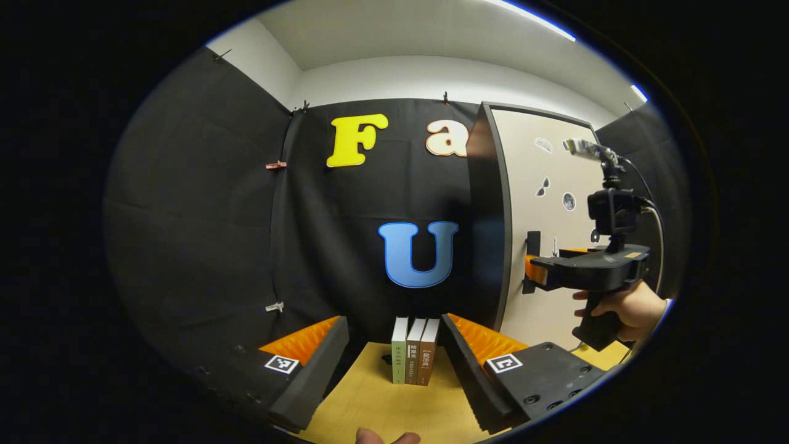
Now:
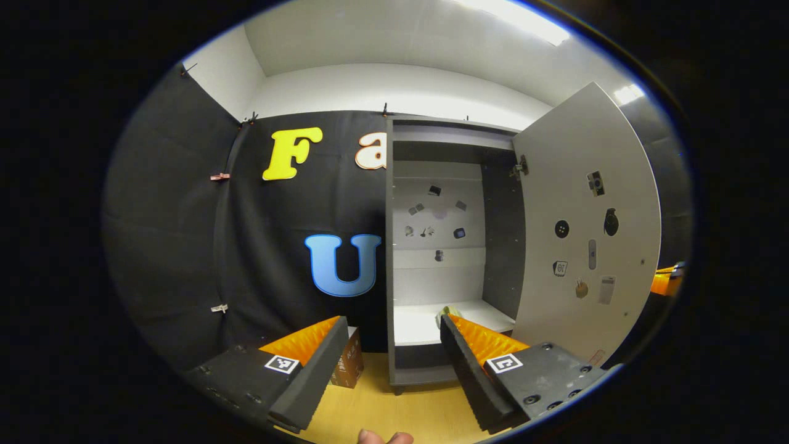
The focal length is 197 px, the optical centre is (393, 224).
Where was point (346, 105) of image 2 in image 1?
[403, 93]
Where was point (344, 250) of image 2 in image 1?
[420, 238]
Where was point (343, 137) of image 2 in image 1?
[409, 124]
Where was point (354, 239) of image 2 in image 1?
[430, 227]
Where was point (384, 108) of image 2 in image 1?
[445, 97]
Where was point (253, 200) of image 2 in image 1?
[316, 188]
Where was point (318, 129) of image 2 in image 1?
[382, 116]
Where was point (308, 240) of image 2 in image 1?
[382, 229]
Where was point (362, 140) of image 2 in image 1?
[430, 127]
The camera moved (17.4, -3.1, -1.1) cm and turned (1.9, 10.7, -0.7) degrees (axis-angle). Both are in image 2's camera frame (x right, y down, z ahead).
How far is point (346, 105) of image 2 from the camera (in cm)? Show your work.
Same point in image 1: (403, 93)
Lens distortion: too large to triangulate
Depth by eye ≈ 91.5 cm
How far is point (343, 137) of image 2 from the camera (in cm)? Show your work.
Same point in image 1: (409, 124)
Lens distortion: too large to triangulate
Depth by eye ≈ 87.6 cm
